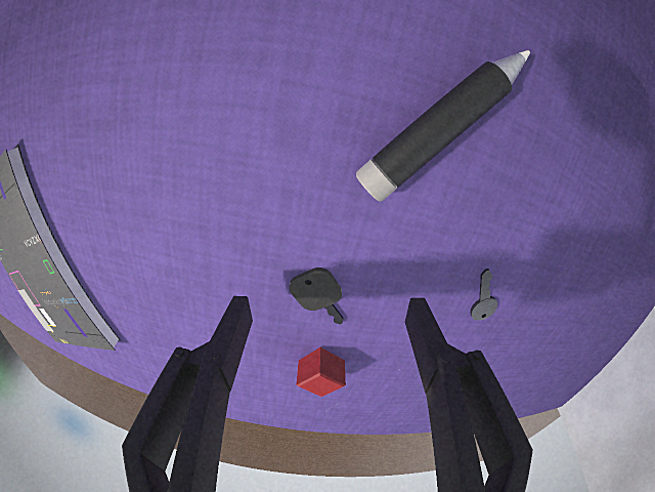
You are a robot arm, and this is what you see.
**How far to the left or right of where the gripper is pointing is the marker at <439, 125>? (Unit: centimeters)**
right: 4.5

**How far forward must the end effector still travel before its fingertips come level with the book at <44, 264>? (Unit: centimeters) Just the number.**
0.8

**how far left or right do the fingers have to go to be in line with the book at <44, 264>
(Unit: centimeters)**
left: 24.0

**Along the gripper's pointing direction, how far is the fingertip plane from the key at <317, 291>? (Unit: centimeters) Just the number.**
2.1

